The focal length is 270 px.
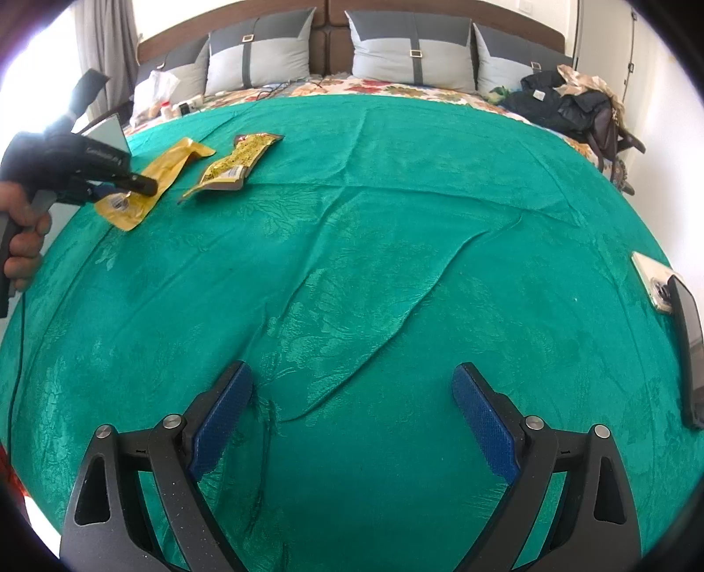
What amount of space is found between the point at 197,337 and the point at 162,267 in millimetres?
75

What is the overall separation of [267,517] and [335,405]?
0.059m

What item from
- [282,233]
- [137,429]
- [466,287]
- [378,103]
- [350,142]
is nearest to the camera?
[137,429]

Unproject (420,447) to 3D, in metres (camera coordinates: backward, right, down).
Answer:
(-0.096, 0.030, 0.065)

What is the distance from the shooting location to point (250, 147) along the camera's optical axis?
24.4cm

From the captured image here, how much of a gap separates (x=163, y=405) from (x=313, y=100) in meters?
0.519

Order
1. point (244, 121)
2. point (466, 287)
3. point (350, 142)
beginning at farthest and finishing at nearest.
point (244, 121)
point (350, 142)
point (466, 287)

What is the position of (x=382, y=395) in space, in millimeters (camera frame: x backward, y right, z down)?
(-111, 15, 45)

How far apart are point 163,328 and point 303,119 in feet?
1.122

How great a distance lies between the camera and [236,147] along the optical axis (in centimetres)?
24.7

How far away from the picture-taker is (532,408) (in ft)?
0.328

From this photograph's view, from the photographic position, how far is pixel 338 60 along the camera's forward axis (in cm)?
96.3

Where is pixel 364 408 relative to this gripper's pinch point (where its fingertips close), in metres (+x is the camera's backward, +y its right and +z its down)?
(0.022, 0.006, 0.014)

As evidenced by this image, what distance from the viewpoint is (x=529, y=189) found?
8.57 inches

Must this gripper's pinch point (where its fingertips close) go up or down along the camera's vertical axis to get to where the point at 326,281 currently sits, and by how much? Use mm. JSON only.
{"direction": "up", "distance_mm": 42}

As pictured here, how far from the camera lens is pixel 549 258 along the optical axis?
159 millimetres

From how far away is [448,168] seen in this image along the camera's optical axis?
9.14 inches

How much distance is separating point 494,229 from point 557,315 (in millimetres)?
80

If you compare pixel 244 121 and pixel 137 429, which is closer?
pixel 137 429

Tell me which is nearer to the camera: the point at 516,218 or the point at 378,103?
the point at 516,218

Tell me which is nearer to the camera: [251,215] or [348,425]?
[348,425]

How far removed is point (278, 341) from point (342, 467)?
66mm

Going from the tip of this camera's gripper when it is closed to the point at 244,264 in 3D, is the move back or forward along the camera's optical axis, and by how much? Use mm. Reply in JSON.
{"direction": "forward", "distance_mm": 29}

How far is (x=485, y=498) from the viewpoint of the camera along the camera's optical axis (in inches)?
3.07

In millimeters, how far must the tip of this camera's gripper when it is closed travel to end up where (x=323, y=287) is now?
44

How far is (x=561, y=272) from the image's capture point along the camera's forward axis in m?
0.151

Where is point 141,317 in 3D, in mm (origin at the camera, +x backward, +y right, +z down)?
(-135, -132, 17)
